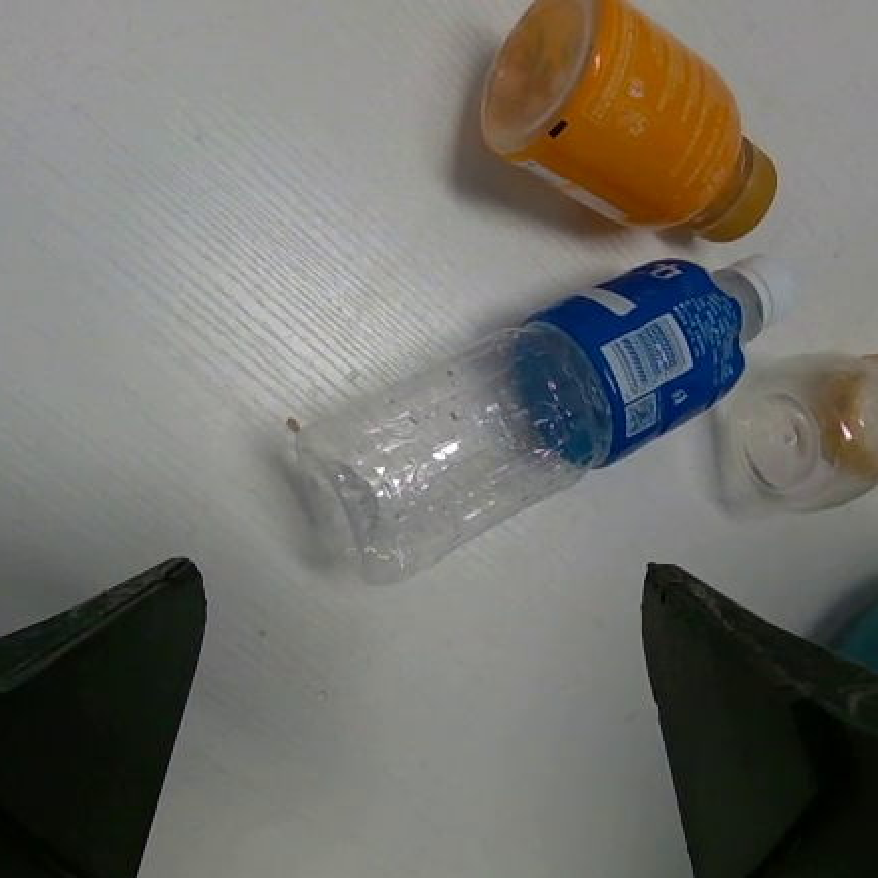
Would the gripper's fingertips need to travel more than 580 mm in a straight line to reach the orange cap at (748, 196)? no
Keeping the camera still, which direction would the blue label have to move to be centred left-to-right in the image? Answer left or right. left
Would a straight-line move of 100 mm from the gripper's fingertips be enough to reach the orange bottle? no
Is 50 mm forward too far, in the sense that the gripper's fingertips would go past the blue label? no
